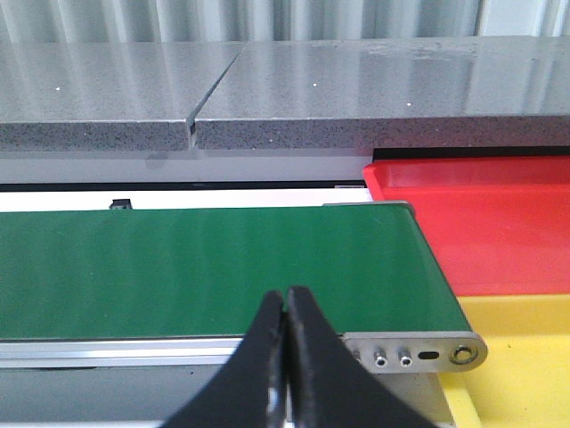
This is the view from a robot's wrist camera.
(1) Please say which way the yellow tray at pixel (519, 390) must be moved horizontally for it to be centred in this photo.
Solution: left
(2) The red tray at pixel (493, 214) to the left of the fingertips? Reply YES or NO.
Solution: NO
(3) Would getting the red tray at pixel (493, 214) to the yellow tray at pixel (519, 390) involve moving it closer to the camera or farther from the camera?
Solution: closer
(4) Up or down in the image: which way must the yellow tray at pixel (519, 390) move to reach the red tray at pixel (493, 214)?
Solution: up
